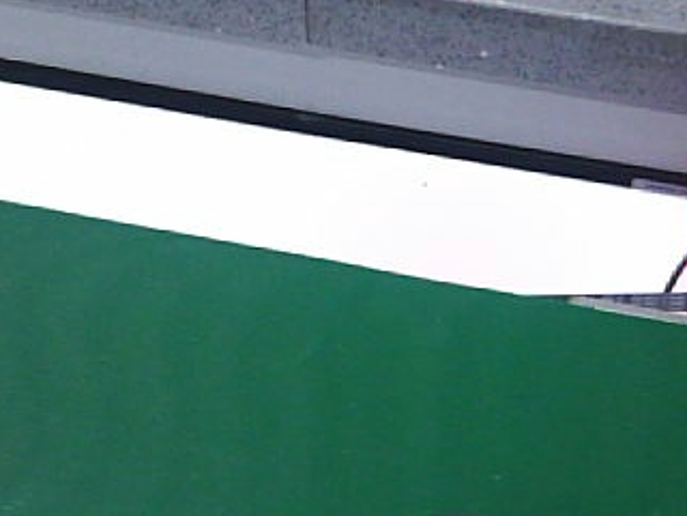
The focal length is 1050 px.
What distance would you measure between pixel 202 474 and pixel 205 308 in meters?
0.073

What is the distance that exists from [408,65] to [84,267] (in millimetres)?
204

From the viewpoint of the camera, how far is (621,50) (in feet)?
1.595

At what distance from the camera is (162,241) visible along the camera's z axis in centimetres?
41.4

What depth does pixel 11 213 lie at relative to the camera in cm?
42.8

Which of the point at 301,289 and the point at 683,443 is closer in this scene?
the point at 683,443

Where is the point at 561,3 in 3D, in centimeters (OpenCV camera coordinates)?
(10.1, -11.7, 49.2)

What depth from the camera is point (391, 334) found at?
376mm

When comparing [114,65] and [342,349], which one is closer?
[342,349]

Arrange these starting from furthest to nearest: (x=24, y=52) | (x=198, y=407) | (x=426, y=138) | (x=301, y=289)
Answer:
(x=24, y=52) > (x=426, y=138) > (x=301, y=289) > (x=198, y=407)

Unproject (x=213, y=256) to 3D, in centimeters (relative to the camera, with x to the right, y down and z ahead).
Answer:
(-4.9, 0.0, 40.7)

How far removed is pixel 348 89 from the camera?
56.5 cm

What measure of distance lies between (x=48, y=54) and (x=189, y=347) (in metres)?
0.297

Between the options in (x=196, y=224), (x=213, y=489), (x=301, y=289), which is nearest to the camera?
(x=213, y=489)

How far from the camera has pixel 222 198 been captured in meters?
0.548

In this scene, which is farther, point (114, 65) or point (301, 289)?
point (114, 65)

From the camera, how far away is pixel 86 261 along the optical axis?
1.336ft

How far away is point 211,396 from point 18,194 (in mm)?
242

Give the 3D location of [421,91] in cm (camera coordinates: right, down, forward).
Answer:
(4.1, -8.6, 55.2)

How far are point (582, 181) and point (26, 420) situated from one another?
32.0 cm

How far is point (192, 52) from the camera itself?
0.577m

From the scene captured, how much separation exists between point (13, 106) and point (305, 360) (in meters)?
0.319

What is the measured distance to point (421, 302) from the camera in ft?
1.271
